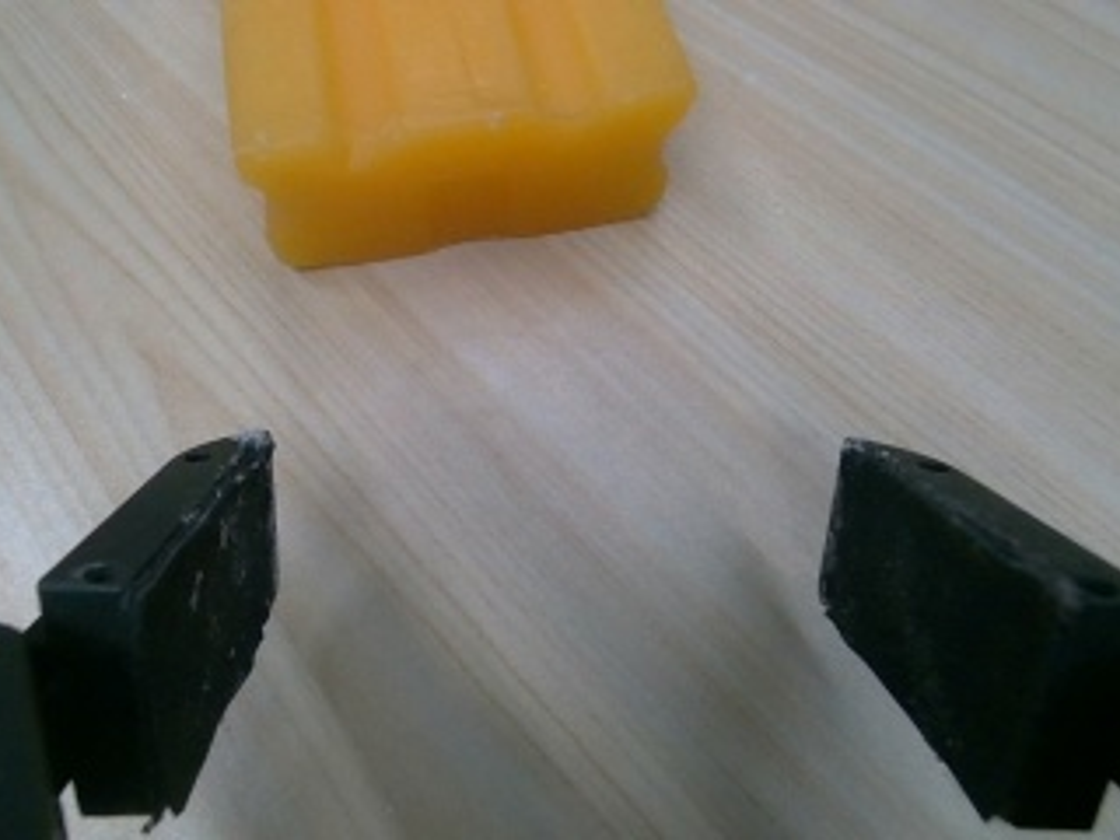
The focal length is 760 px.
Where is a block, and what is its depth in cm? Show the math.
Position in the image: (442, 113)
Edges: (232, 134), (670, 134)
Span in pixels = 670 - 232 = 438 px
Physical span ~ 6.7 cm
Distance from the camera = focal length * physical span / span in pixels = 760 * 6.7 / 438 = 11.6 cm
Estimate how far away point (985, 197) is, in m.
0.14
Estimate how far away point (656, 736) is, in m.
0.11
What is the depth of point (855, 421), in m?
0.13
